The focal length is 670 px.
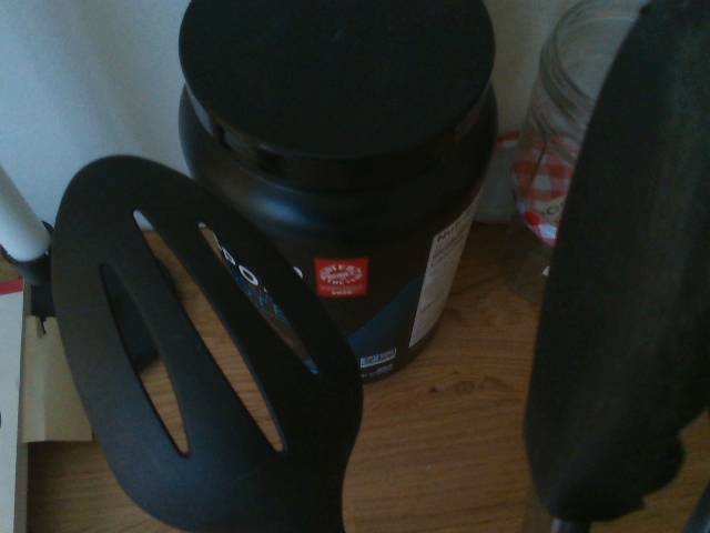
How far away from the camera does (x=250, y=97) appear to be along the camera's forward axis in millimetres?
220

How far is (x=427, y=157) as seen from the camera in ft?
0.739

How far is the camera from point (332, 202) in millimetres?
233

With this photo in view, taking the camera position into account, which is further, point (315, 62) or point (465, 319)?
point (465, 319)

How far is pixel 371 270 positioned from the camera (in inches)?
10.49

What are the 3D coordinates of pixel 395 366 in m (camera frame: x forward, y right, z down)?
(0.388, 0.022, 0.062)

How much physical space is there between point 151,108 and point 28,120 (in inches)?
2.51

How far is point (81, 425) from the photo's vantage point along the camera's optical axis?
375mm

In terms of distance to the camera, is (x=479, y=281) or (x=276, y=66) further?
(x=479, y=281)

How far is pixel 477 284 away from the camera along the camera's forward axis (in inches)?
17.00

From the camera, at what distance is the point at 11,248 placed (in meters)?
0.342

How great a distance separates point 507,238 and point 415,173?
0.652 feet

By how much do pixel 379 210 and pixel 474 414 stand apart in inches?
7.82

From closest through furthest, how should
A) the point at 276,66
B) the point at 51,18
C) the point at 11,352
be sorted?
the point at 276,66, the point at 51,18, the point at 11,352

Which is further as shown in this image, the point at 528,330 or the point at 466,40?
the point at 528,330

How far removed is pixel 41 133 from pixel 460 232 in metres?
0.241

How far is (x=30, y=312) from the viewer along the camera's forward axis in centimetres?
40.2

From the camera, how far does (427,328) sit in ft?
1.208

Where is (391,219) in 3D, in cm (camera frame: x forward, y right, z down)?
(24.1, 1.2, -1.5)

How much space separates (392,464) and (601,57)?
0.237 metres

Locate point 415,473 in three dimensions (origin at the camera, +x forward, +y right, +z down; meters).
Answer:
(0.377, 0.033, 0.119)

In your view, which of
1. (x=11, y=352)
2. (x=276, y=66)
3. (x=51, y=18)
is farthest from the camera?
(x=11, y=352)

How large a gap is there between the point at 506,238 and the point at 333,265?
0.190m
